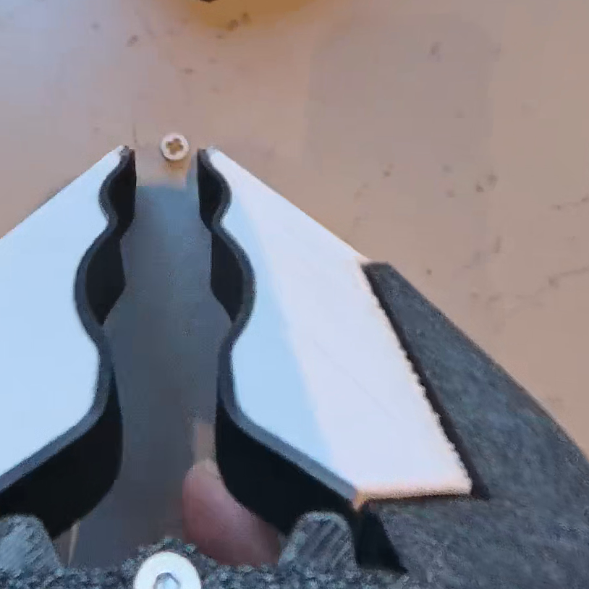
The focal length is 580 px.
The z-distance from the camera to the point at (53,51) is 14.8cm.
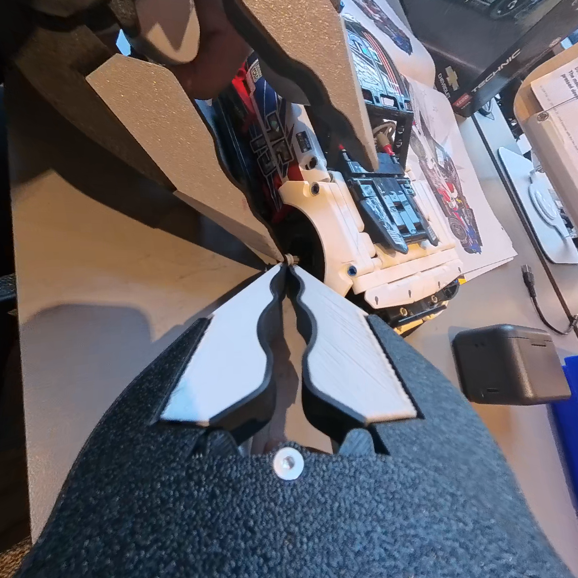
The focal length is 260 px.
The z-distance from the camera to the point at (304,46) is 10.2cm.
